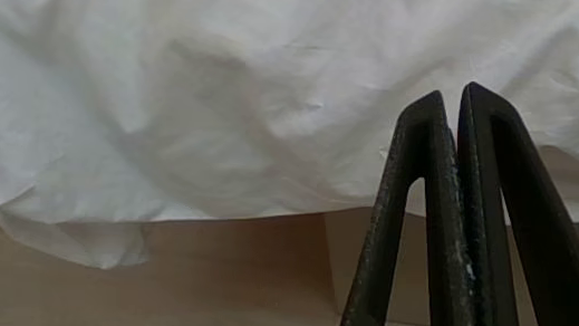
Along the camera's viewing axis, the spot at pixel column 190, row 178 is 63.0 centimeters out.
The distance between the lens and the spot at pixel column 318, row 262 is 100.8 centimeters.
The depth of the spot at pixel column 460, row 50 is 48.9 centimeters.
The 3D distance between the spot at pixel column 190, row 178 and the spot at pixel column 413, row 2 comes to 24.4 centimeters.
